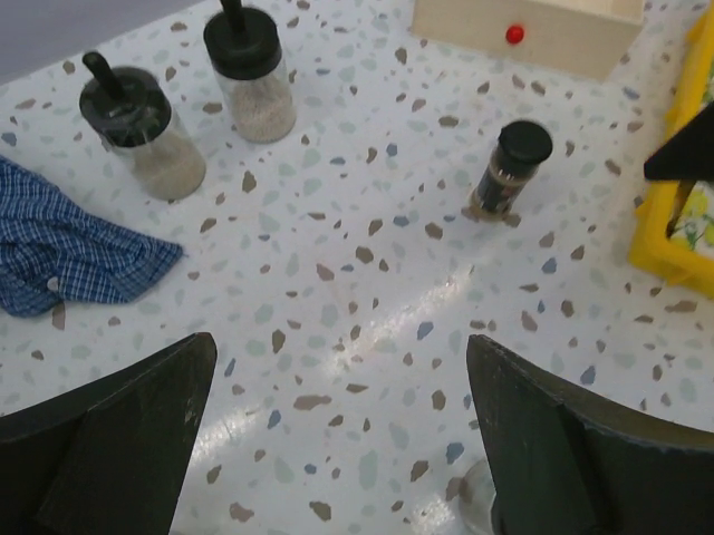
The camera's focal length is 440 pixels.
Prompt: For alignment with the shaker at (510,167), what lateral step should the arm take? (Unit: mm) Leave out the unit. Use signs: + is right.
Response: 124

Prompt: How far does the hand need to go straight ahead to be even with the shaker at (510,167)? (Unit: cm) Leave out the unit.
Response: 20.4

